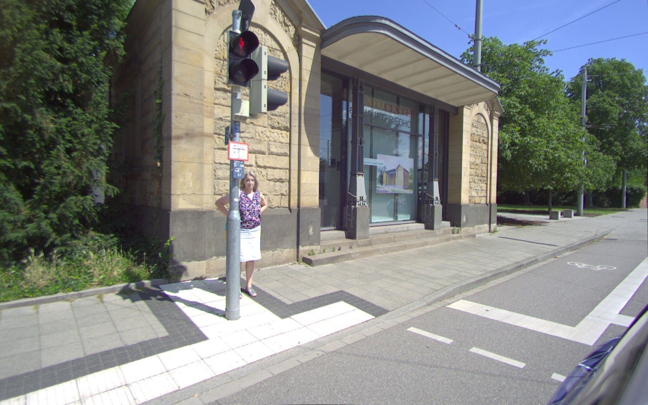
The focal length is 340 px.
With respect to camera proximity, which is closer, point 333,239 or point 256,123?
point 256,123

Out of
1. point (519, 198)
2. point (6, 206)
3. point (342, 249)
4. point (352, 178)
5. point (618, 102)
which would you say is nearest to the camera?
point (6, 206)

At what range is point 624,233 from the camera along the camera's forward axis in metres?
13.7

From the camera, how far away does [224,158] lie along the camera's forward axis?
5518mm

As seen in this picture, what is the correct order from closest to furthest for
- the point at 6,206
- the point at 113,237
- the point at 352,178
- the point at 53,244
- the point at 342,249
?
the point at 6,206
the point at 53,244
the point at 113,237
the point at 342,249
the point at 352,178

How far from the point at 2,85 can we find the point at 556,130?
17.7m

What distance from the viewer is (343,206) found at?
321 inches

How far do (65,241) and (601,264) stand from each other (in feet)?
34.6

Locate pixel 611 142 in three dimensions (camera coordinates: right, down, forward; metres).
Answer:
(26.88, -4.93, 30.91)

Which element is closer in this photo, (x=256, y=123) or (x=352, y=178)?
(x=256, y=123)

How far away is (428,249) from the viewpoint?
8348mm

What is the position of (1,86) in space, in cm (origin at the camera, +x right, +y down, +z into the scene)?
(-413, -140, 436)

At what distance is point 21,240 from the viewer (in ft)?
14.6

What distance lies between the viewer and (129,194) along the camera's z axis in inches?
229

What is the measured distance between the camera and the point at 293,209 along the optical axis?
6.36 metres

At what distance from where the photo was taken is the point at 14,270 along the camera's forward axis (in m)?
4.37

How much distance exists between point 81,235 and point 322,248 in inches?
165

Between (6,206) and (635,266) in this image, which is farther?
(635,266)

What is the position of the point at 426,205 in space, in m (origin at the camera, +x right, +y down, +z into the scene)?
(3.20, 0.18, 10.05)

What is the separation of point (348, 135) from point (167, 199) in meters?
4.51

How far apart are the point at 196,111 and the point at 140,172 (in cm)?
211

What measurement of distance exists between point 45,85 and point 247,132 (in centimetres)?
287

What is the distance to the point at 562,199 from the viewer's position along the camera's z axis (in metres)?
40.4
